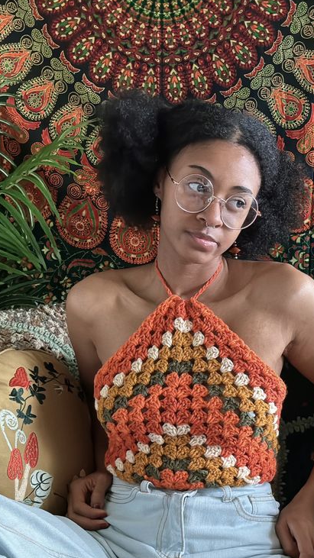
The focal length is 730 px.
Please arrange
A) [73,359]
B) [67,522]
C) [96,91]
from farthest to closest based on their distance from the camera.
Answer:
[96,91] → [73,359] → [67,522]

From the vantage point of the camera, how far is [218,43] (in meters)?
1.93

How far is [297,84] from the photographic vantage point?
1924mm

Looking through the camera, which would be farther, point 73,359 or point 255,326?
point 73,359

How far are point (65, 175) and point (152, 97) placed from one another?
0.40m

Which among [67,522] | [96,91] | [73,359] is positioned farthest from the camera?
[96,91]

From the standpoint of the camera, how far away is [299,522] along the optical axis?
1.31m

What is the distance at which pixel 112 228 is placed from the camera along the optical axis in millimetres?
2048

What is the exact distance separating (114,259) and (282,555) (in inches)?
40.3

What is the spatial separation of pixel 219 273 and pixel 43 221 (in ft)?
1.79

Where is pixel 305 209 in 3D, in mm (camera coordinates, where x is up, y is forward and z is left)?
(170, 1795, -366)

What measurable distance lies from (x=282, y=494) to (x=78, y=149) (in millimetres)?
1042

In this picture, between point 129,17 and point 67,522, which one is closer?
point 67,522

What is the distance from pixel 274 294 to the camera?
1377mm

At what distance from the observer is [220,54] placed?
76.3 inches

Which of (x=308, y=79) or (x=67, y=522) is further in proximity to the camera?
(x=308, y=79)

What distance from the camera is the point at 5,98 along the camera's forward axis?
1.99 meters

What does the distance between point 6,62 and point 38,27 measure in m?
0.12

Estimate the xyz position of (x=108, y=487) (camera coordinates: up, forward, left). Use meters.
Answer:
(-0.42, 1.46, 0.10)

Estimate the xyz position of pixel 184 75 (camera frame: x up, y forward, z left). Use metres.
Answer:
(0.53, 1.97, -0.07)

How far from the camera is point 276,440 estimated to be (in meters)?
1.35

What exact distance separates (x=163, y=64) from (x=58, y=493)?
3.73ft

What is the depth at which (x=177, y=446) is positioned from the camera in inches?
51.4
